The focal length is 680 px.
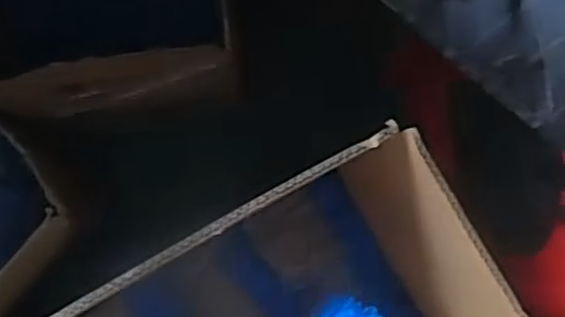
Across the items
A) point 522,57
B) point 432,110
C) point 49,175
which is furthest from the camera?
point 432,110

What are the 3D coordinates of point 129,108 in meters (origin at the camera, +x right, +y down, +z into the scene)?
(-0.178, -0.059, 0.778)

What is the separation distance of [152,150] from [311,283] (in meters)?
0.256

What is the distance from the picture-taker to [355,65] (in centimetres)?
78.8

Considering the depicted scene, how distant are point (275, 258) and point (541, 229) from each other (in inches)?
13.78

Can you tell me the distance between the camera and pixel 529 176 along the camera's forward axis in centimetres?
56.9

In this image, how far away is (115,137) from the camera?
0.787m

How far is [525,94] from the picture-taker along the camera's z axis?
0.415 metres

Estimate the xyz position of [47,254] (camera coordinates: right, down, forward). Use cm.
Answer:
(-24.5, 9.8, 70.6)

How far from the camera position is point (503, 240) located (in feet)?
2.073

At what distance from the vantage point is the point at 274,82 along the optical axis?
0.798 meters

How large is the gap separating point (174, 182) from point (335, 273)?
0.228m

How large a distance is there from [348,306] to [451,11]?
0.312 metres

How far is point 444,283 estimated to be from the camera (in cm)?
74.9

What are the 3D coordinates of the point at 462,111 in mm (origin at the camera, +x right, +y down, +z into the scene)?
(151, -41, 576)

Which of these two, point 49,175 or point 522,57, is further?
point 49,175

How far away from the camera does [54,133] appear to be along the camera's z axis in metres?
0.752

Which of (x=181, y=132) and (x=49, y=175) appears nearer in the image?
(x=49, y=175)

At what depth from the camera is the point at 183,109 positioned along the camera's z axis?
0.801 meters

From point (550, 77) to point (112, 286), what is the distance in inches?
12.59

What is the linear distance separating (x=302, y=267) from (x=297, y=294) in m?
0.032

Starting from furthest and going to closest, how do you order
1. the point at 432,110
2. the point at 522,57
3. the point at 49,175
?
the point at 432,110
the point at 49,175
the point at 522,57

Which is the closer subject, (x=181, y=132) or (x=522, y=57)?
(x=522, y=57)
